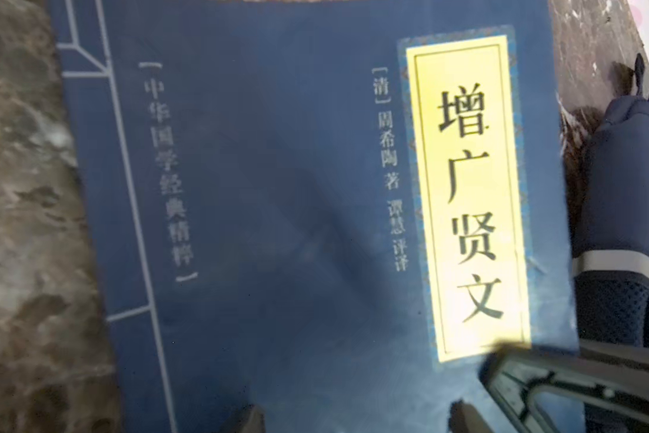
narrower than 7 cm, the yellow title label?
a) No
b) Yes
Answer: b
How much distance separates the camera from the yellow title label?
a) 17.1 cm
b) 11.8 cm
Answer: b
I need the length of the yellow title label.
a) 12.8 cm
b) 9.0 cm
c) 26.1 cm
d) 18.3 cm
Answer: b
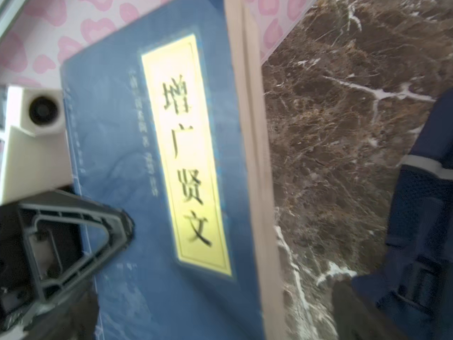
How much distance separates the camera from the dark-blue book?
a) 15.3 cm
b) 23.6 cm
c) 36.4 cm
d) 9.9 cm
Answer: d
